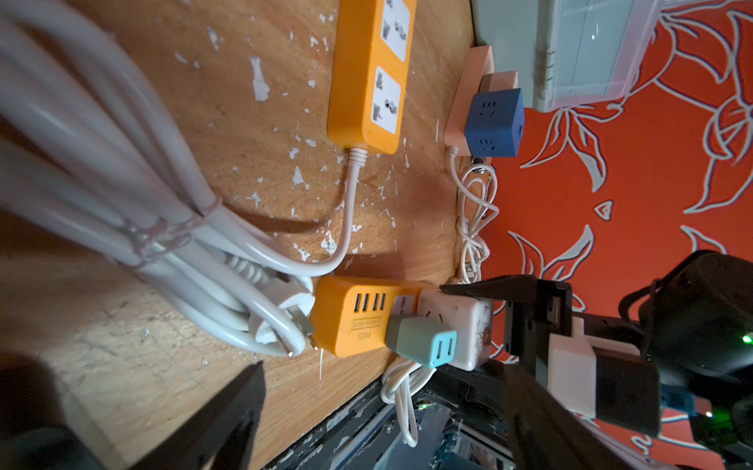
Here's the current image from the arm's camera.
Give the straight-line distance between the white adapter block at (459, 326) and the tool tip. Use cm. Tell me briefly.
14.3 cm.
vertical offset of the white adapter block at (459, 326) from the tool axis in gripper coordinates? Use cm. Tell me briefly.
Move 8.0 cm down.
